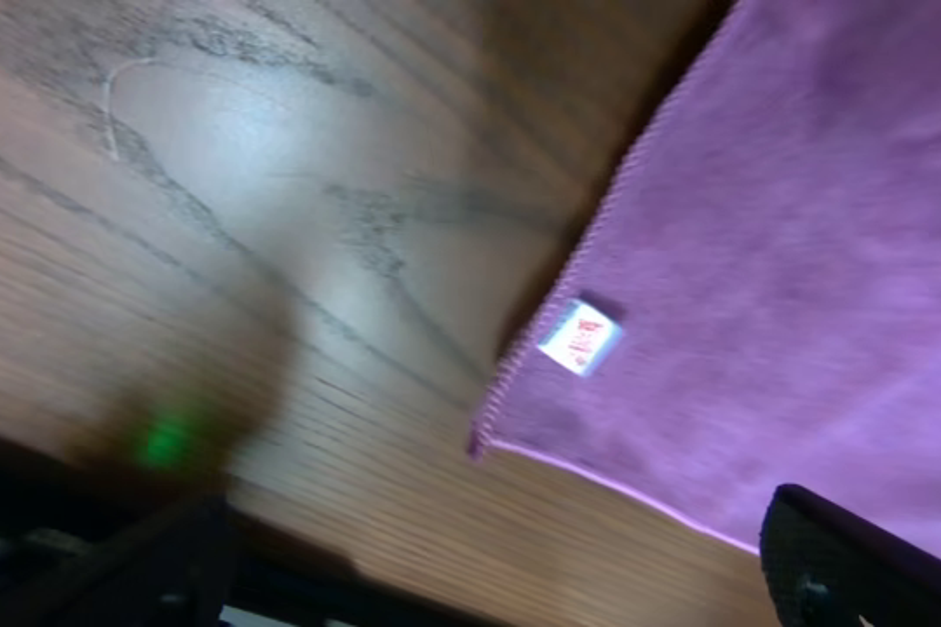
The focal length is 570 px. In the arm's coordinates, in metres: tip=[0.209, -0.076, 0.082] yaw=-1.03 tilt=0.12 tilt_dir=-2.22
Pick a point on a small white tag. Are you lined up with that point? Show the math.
Small white tag: at (577, 345)
Where the gripper would land: (473, 259)
Error right in the picture: about 0.033 m
Error up in the picture: about -0.025 m
Picture right, in the arm's axes = (cos(yaw), sin(yaw)) = (cos(-1.03), sin(-1.03)) = (0.515, -0.857)
Picture up, in the arm's axes = (-sin(yaw), cos(yaw)) = (0.857, 0.515)
Move = error right * picture right + error up * picture up = 0.033 * (0.515, -0.857) + (-0.025) * (0.857, 0.515) = (-0.004, -0.041) m
Target = tip + move = (0.209, -0.076) + (-0.004, -0.041) = (0.205, -0.117) m
Length of the move = sqrt((-0.004)^2 + (-0.041)^2) = 0.041 m
Lined up (within 0.02 m)? 0.041 >= 0.02, so no
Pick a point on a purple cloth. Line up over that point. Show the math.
Purple cloth: at (805, 258)
Where the gripper would land: (473, 259)
Error right in the picture: about 0.104 m
Error up in the picture: about 0.002 m
Picture right, in the arm's axes = (cos(yaw), sin(yaw)) = (cos(-1.03), sin(-1.03)) = (0.515, -0.857)
Picture up, in the arm's axes = (-sin(yaw), cos(yaw)) = (0.857, 0.515)
Move = error right * picture right + error up * picture up = 0.104 * (0.515, -0.857) + 0.002 * (0.857, 0.515) = (0.055, -0.088) m
Target = tip + move = (0.209, -0.076) + (0.055, -0.088) = (0.264, -0.164) m
Length of the move = sqrt(0.055^2 + (-0.088)^2) = 0.104 m
Already lined up (within 0.02 m)? 0.104 >= 0.02, so no
